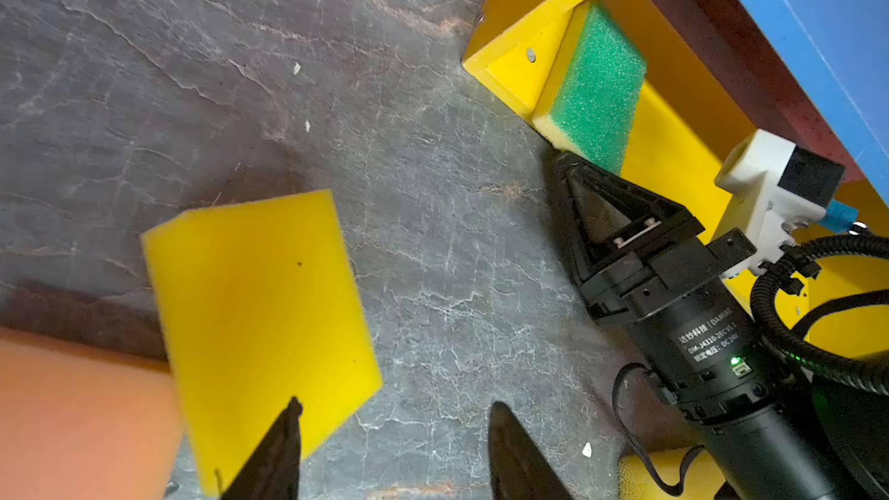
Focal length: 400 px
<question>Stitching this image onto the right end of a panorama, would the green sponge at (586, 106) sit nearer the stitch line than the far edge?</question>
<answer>No</answer>
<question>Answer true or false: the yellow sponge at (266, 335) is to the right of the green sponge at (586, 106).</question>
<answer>False</answer>
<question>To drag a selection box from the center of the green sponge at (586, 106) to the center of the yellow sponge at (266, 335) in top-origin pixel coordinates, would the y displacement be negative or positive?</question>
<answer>Positive</answer>
